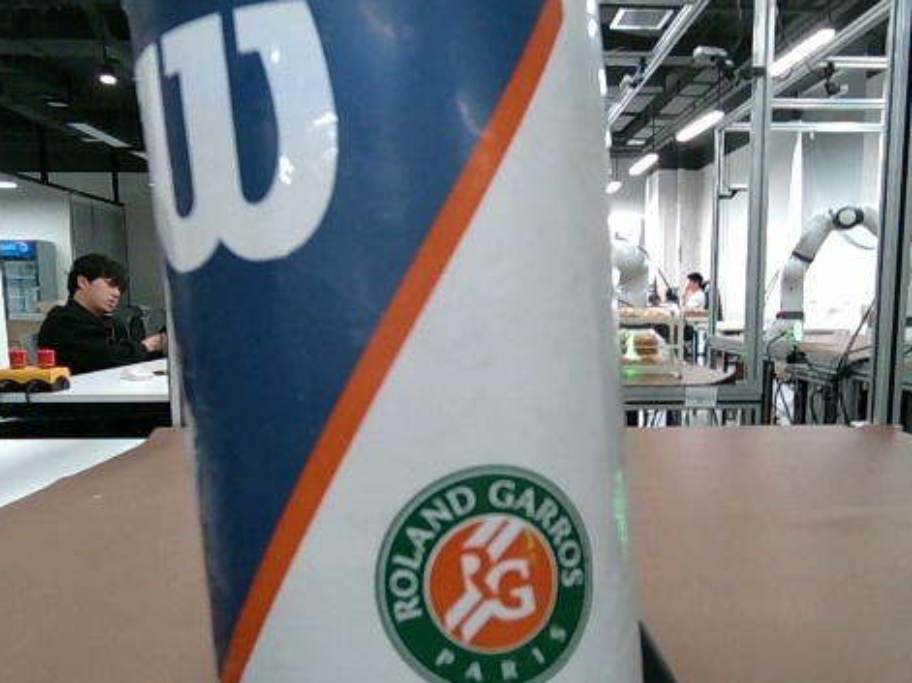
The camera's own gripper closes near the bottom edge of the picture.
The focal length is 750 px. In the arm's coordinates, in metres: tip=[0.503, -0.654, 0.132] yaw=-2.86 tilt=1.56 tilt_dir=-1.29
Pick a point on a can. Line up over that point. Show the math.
Can: at (372, 95)
Where the gripper would land: below the picture
Offset right in the picture ≈ -0.005 m
Offset up in the picture ≈ -0.066 m (as if seen from straight overhead; perspective puts the point's pixel above the landing spot)
Picture right, in the arm's axes = (cos(yaw), sin(yaw)) = (cos(-2.86), sin(-2.86)) = (-0.961, -0.278)
Picture up, in the arm's axes = (-sin(yaw), cos(yaw)) = (0.278, -0.961)
Move = offset right × picture right + offset up × picture up = -0.005 × (-0.961, -0.278) + (-0.066) × (0.278, -0.961) = (-0.014, 0.065) m
Goal = tip + move = (0.503, -0.654) + (-0.014, 0.065) = (0.489, -0.589) m
Length of the move = √((-0.014)² + 0.065²) = 0.066 m
Lined up before the move (within 0.02 m)? 0.066 ≥ 0.02, so no
